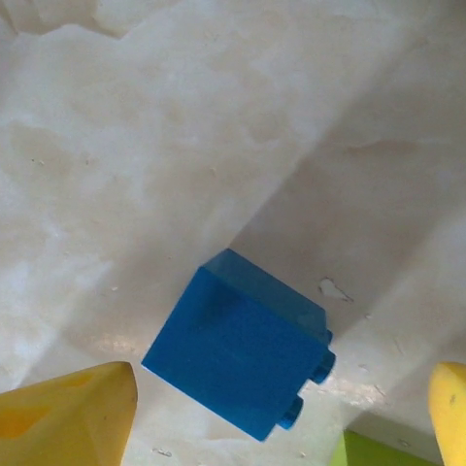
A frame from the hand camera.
What move in the gripper's own frame would carry the fingertips to the blue brick (cm)?
Answer:
left 1.0cm, up 0.8cm, forward 0.6cm
